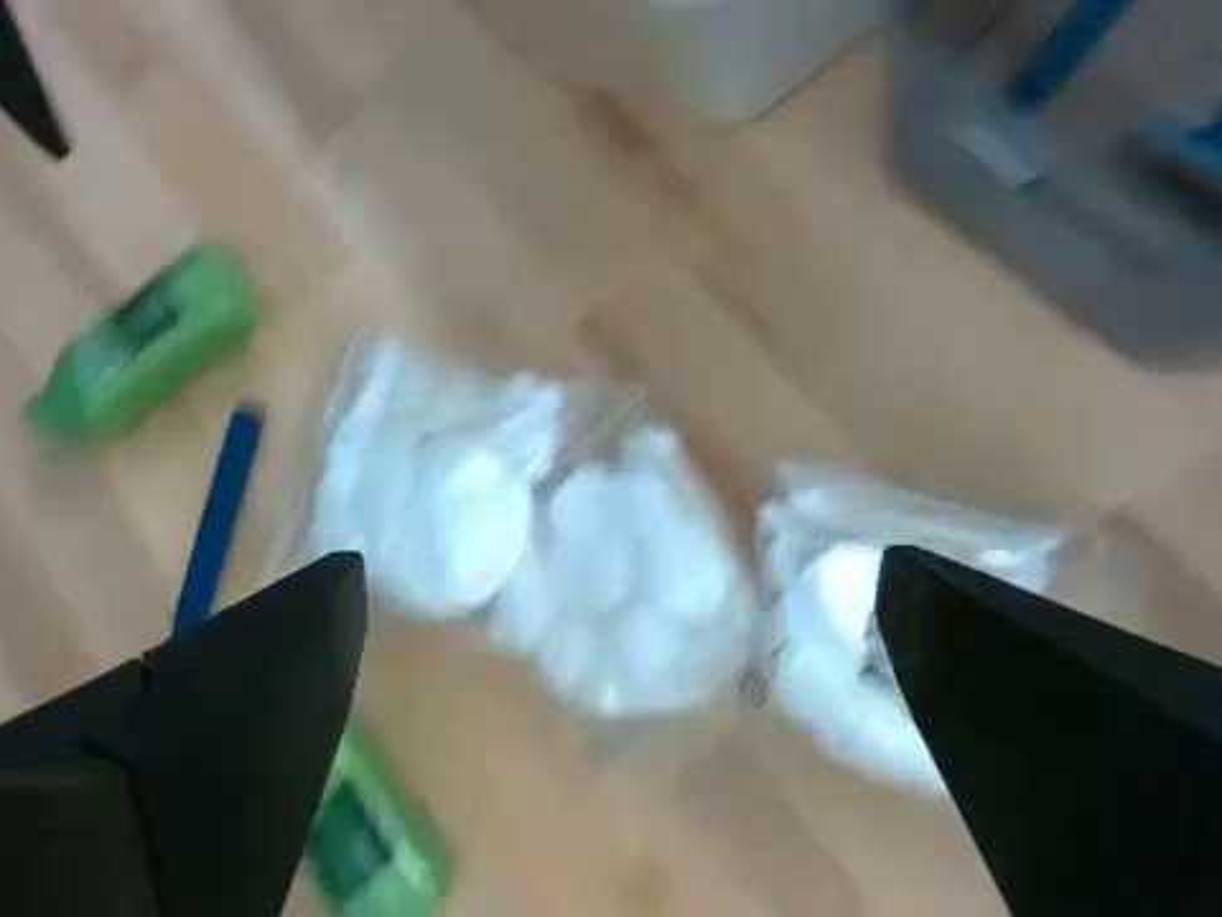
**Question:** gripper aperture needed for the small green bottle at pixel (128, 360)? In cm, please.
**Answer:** 3.6

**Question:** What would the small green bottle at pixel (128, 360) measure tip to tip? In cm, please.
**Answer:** 10.1

